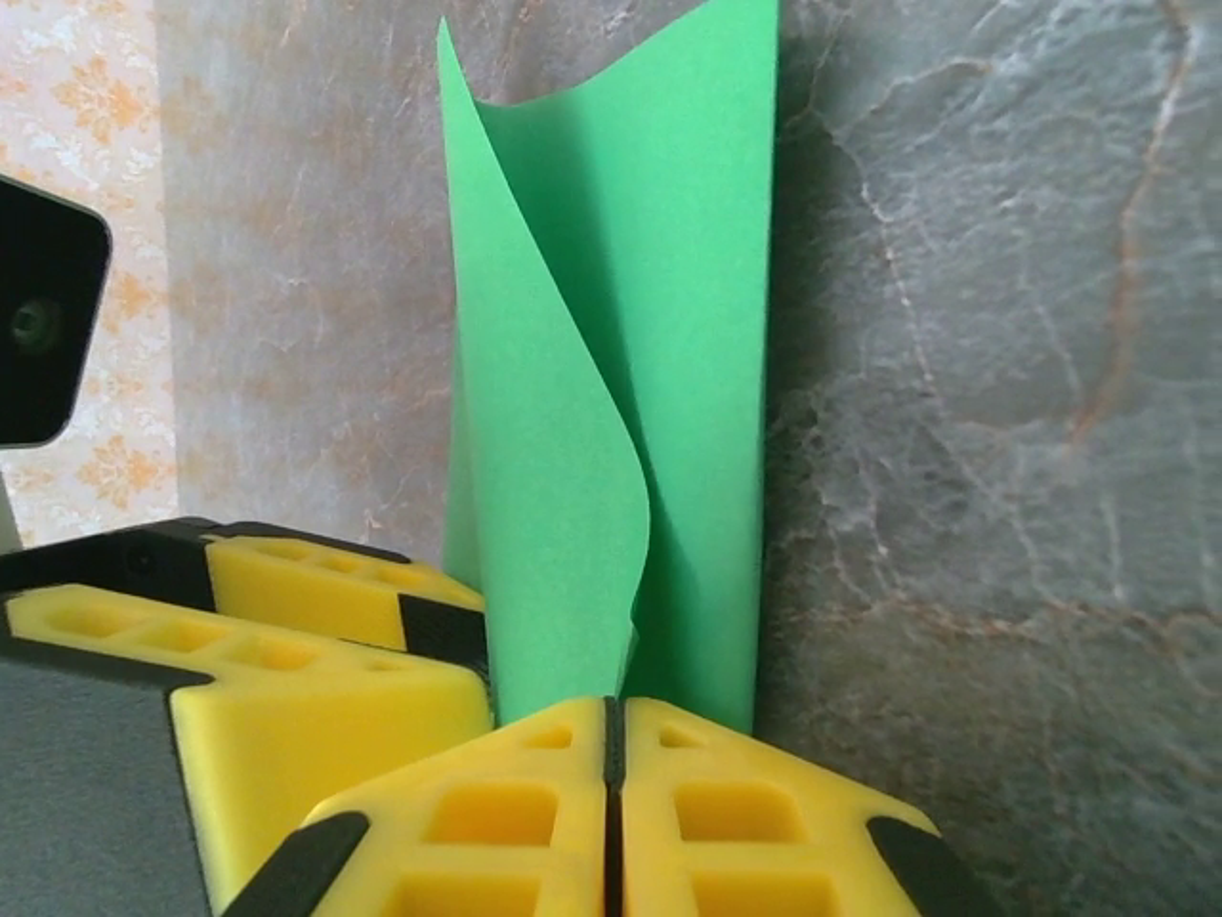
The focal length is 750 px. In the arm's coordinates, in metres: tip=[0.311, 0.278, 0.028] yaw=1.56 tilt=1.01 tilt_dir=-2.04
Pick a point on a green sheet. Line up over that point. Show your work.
Green sheet: at (613, 199)
Spot straight below the gripper: (692, 710)
Offset right in the image ≈ -0.005 m
Offset up in the image ≈ 0.067 m
Image right, in the arm's axes = (cos(yaw), sin(yaw)) = (cos(1.56), sin(1.56)) = (0.011, 1.000)
Image up, in the arm's axes = (-sin(yaw), cos(yaw)) = (-1.000, 0.011)
Move = offset right * image right + offset up * image up = -0.005 * (0.011, 1.000) + 0.067 * (-1.000, 0.011) = (-0.067, -0.004) m
Goal = tip + move = (0.311, 0.278) + (-0.067, -0.004) = (0.244, 0.274) m
Distance to move = sqrt((-0.067)^2 + (-0.004)^2) = 0.067 m
Lined up to begin with (within 0.02 m)? 0.067 >= 0.02, so no
